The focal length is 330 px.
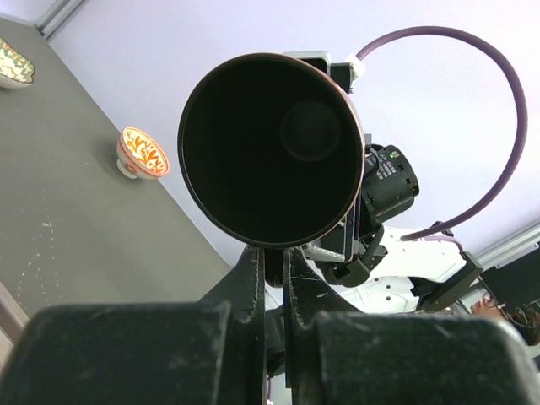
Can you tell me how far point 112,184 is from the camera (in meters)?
0.59

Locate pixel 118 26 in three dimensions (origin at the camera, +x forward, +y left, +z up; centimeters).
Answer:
(72.4, 34.6, 39.2)

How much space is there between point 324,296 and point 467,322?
5.2 centimetres

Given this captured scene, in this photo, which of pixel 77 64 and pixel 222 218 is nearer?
pixel 222 218

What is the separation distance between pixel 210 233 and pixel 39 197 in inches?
15.82

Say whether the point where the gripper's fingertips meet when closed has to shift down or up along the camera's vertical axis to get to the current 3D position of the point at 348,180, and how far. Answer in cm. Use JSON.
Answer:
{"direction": "up", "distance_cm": 2.7}

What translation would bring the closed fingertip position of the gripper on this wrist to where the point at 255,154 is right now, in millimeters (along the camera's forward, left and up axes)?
(9, 10, 42)

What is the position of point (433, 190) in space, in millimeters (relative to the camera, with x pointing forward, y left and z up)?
(754, -366, 29)

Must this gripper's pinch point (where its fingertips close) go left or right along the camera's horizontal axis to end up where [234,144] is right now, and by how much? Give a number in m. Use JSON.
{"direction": "left", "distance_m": 0.018}

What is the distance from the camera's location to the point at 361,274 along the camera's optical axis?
1.143 ft

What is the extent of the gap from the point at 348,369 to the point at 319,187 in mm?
121

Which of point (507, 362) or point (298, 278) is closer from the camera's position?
point (507, 362)

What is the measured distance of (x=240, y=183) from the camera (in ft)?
0.47

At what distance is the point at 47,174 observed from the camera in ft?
1.57

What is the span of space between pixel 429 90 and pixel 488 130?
0.513 feet

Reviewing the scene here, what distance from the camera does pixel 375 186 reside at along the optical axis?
299 mm

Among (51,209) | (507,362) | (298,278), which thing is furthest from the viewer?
(51,209)

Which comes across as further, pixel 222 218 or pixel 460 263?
pixel 460 263

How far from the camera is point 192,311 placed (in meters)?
0.03

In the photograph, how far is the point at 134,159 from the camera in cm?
59.7

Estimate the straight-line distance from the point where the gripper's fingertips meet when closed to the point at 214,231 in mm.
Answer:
668

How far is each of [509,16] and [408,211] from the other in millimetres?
431

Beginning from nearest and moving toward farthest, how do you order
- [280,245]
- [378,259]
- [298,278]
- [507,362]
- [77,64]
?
[507,362] → [298,278] → [280,245] → [378,259] → [77,64]

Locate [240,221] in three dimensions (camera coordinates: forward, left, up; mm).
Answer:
(128, 13, -7)

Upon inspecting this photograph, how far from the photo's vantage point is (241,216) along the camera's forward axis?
131 millimetres

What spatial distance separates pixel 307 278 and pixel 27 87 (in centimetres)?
66.4

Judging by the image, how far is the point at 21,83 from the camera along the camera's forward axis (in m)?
0.50
